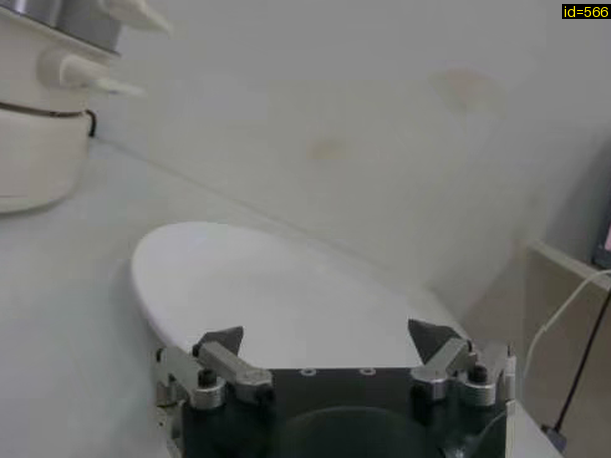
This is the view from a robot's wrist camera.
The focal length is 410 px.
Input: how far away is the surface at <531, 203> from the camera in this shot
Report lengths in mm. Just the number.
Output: 708
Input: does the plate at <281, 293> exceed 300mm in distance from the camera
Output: yes
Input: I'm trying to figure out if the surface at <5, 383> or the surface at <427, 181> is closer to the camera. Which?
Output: surface at <5, 383>
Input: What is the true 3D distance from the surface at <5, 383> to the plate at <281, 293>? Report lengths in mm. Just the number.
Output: 250
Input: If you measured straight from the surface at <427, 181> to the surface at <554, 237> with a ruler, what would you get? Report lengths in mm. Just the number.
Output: 262
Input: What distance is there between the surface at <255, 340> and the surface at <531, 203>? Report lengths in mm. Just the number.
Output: 601
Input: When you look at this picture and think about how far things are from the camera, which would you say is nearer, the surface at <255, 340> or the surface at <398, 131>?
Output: surface at <255, 340>
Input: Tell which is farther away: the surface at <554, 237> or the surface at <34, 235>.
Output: surface at <554, 237>
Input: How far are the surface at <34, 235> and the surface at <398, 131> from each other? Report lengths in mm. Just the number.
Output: 528
